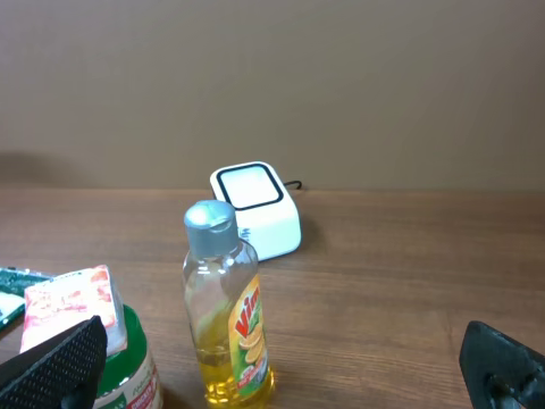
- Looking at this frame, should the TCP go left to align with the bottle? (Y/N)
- Y
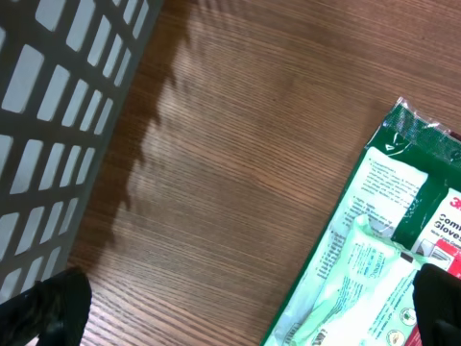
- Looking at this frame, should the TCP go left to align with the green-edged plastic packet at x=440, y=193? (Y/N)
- N
